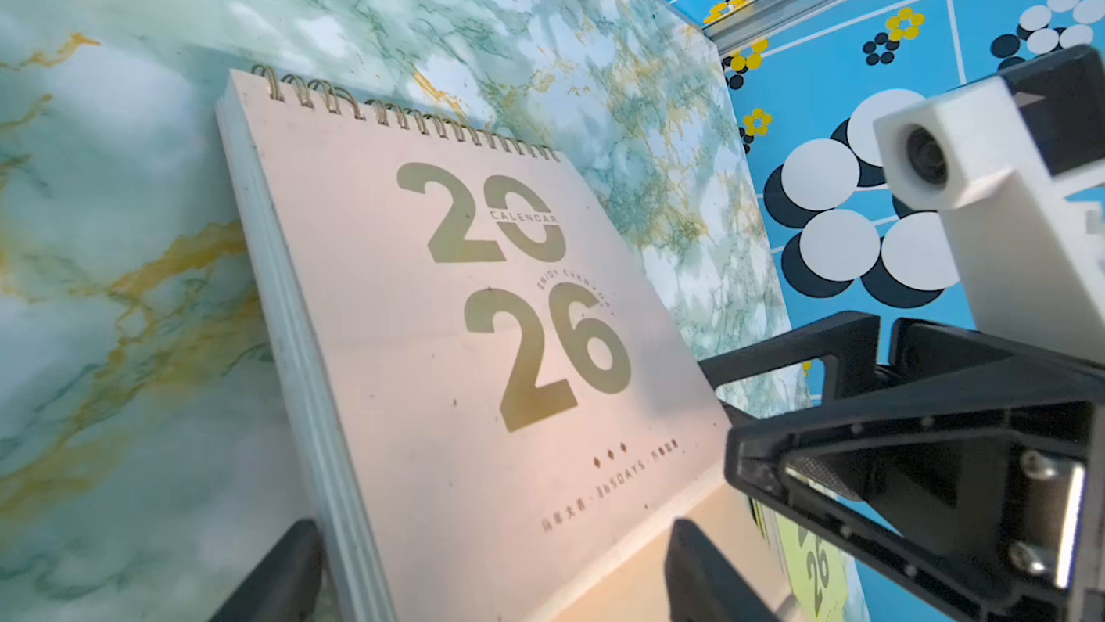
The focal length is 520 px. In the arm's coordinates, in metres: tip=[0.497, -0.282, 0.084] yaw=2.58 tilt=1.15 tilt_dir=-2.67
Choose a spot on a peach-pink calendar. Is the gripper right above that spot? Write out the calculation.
Peach-pink calendar: at (441, 337)
Where the gripper would land: (443, 545)
Error right in the image ~ 0.010 m
Error up in the image ~ 0.043 m
Image right, in the arm's axes = (cos(yaw), sin(yaw)) = (cos(2.58), sin(2.58)) = (-0.846, 0.533)
Image up, in the arm's axes = (-sin(yaw), cos(yaw)) = (-0.533, -0.846)
Move = error right * image right + error up * image up = 0.010 * (-0.846, 0.533) + 0.043 * (-0.533, -0.846) = (-0.031, -0.031) m
New position = tip + move = (0.497, -0.282) + (-0.031, -0.031) = (0.466, -0.313) m
Distance to move = sqrt((-0.031)**2 + (-0.031)**2) = 0.044 m
Lined up (within 0.02 m)? 0.044 >= 0.02, so no
